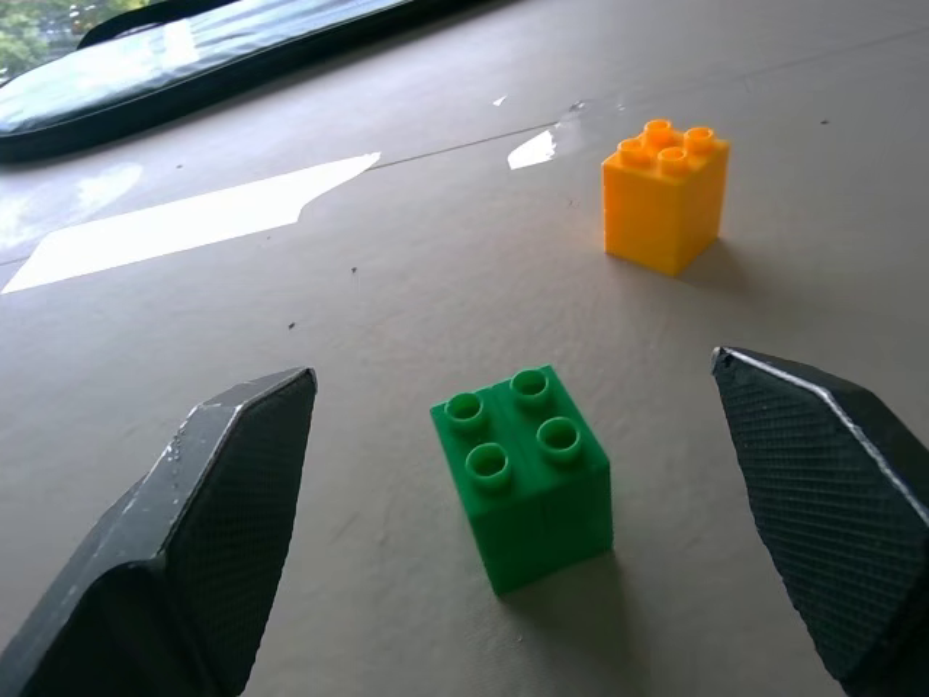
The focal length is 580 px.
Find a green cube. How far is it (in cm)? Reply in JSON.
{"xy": [527, 461], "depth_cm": 11.0}
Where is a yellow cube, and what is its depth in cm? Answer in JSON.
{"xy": [665, 173], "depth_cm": 17.5}
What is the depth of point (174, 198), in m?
0.319
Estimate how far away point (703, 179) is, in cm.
17.7
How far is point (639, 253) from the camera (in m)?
0.196
